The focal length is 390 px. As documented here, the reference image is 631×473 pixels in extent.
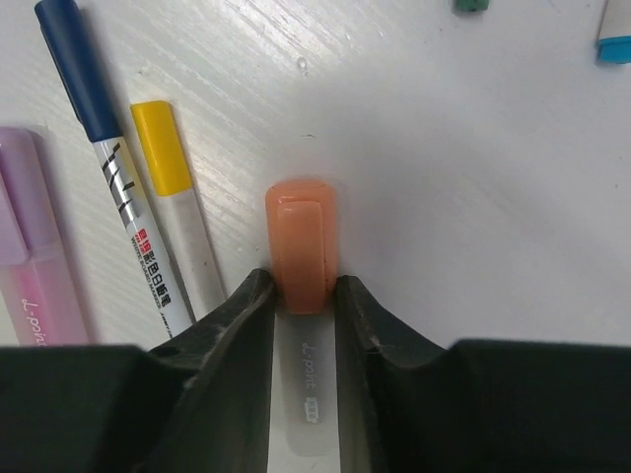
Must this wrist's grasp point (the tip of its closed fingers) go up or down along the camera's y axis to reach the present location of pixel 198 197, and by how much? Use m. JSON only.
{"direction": "up", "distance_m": 0.032}

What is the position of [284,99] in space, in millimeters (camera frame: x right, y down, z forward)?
(-10, -45, 129)

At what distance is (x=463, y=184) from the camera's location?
0.139 metres

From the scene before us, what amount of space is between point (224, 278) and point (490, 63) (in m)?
0.120

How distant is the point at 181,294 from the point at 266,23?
9.9 centimetres

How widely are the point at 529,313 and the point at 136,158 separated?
0.531 feet

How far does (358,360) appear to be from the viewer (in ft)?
0.256

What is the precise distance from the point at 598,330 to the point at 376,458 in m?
0.139

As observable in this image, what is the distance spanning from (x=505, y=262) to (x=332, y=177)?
75 millimetres

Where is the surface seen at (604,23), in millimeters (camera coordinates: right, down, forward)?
(91, -66, 120)

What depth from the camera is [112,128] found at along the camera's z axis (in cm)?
12.4

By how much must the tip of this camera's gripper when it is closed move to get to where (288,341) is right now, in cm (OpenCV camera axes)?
(-0.8, 2.6, 0.9)

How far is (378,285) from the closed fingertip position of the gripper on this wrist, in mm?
28

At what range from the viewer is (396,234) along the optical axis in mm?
145

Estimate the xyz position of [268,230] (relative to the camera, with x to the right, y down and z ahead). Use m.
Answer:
(-0.015, -0.001, 0.133)

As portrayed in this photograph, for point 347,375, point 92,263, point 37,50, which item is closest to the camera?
point 347,375

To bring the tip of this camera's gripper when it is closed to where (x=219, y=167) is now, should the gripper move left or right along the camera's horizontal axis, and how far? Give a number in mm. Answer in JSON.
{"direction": "left", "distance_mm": 30}

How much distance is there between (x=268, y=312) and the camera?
0.115 meters

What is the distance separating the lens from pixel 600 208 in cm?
14.2

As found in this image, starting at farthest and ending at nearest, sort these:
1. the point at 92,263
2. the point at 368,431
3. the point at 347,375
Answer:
1. the point at 92,263
2. the point at 347,375
3. the point at 368,431

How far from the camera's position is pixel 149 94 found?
12.8cm

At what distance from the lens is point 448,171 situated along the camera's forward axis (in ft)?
0.450

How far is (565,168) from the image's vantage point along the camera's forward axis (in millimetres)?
137

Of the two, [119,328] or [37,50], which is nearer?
[37,50]

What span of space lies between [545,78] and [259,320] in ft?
0.396

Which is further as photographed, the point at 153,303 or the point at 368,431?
the point at 153,303

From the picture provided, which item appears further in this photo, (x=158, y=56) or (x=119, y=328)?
(x=119, y=328)
